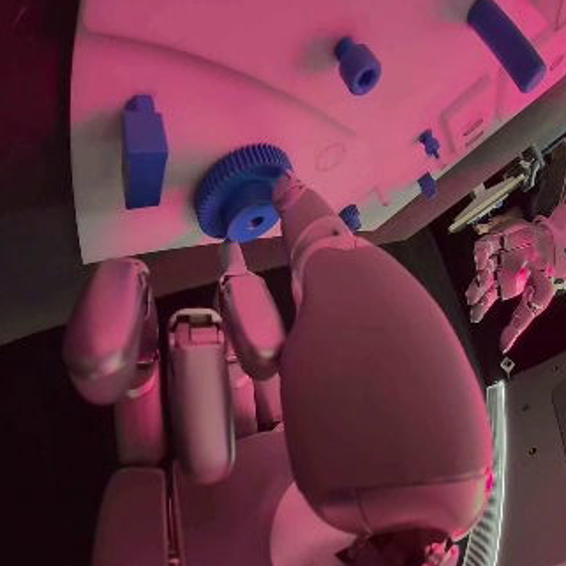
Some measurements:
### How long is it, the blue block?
3.2 cm.

